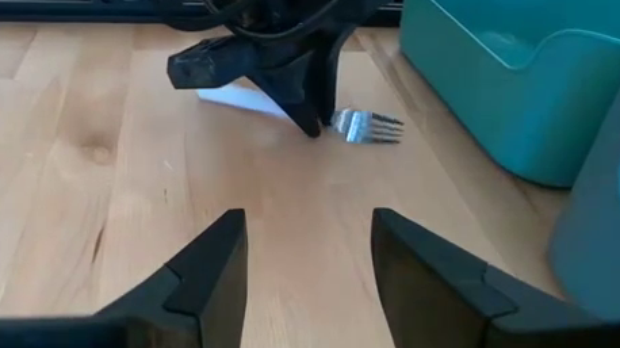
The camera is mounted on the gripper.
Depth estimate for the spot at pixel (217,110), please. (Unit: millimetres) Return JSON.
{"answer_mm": 344}
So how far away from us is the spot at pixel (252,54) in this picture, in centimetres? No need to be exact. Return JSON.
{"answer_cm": 27}
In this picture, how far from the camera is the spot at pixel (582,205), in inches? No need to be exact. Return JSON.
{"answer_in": 10}
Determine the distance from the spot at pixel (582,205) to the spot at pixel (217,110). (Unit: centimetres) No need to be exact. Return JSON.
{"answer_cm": 25}
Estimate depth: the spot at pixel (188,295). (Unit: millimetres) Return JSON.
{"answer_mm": 63}
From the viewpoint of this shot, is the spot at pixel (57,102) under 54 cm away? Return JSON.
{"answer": true}
